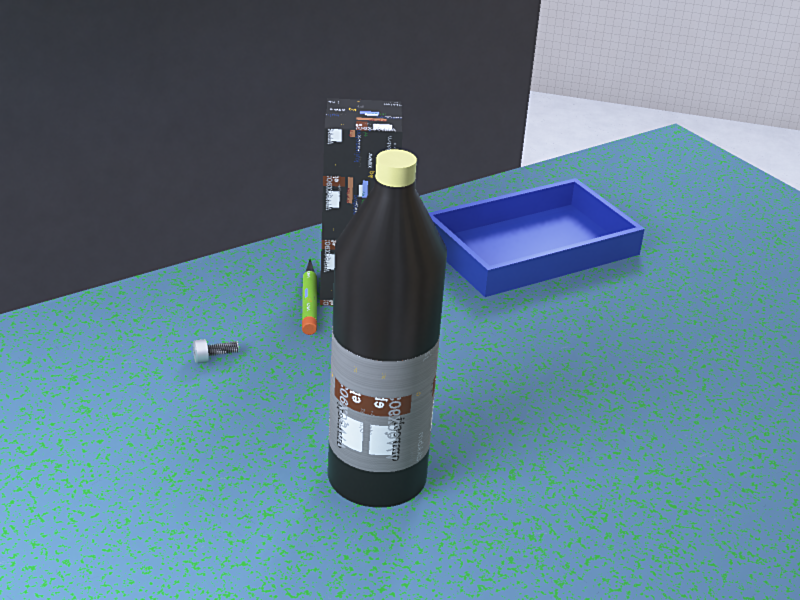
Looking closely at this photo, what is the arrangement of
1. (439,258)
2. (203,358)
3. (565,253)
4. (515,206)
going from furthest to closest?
(515,206) → (565,253) → (203,358) → (439,258)

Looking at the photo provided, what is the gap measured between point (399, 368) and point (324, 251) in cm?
32.3

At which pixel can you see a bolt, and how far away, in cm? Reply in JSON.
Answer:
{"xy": [211, 349], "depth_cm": 123.0}

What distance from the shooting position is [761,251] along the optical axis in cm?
147.7

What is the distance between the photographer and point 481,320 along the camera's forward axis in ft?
4.34

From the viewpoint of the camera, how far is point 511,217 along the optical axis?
4.922ft

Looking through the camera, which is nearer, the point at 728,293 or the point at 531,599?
the point at 531,599

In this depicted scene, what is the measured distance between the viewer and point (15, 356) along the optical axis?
1.23m

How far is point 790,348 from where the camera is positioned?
4.308 ft

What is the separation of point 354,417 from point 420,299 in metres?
0.13

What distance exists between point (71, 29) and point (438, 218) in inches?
19.98

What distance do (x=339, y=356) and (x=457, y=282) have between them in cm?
39.2

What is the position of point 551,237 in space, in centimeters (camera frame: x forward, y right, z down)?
(147.1, 17.7, -7.3)

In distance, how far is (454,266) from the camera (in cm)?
140.5

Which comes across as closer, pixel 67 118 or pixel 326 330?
pixel 326 330

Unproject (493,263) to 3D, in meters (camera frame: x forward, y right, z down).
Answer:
(1.415, 0.105, -0.041)

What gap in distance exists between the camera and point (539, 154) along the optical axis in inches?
138.70

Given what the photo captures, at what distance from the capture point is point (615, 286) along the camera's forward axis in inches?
54.92

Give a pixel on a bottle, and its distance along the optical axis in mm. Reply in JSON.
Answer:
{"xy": [385, 341], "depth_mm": 981}
